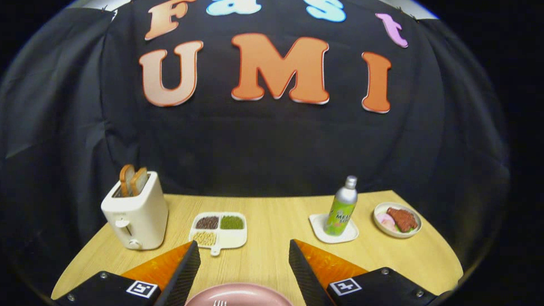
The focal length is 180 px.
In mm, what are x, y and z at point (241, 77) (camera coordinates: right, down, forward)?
(-98, -307, 591)

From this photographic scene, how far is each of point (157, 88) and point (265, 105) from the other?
17.44 inches

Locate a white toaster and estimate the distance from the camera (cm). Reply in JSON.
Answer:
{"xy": [136, 217], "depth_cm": 28.3}

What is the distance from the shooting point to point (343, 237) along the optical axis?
438mm

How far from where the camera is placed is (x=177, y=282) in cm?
6.6

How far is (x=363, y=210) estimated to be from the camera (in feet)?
1.888

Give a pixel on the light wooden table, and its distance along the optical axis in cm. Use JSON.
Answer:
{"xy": [268, 251], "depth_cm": 39.3}

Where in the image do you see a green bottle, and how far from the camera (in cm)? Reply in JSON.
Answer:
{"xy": [342, 208], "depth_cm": 41.3}

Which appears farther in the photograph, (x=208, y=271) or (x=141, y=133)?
(x=141, y=133)

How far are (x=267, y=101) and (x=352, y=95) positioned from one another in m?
0.325

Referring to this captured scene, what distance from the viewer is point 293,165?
72.5 centimetres

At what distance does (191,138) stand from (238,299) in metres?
0.647

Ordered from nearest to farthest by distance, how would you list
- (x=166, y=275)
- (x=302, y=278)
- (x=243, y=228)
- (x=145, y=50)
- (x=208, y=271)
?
(x=166, y=275)
(x=302, y=278)
(x=208, y=271)
(x=243, y=228)
(x=145, y=50)

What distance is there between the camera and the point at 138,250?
12.23 inches

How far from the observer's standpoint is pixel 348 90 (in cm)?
61.4

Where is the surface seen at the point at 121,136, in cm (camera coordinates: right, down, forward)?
(-68.5, -10.9, 63.8)

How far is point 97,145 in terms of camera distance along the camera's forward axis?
54.4cm

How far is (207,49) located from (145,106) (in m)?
0.371

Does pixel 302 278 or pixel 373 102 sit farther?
pixel 373 102

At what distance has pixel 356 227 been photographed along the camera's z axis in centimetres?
47.1
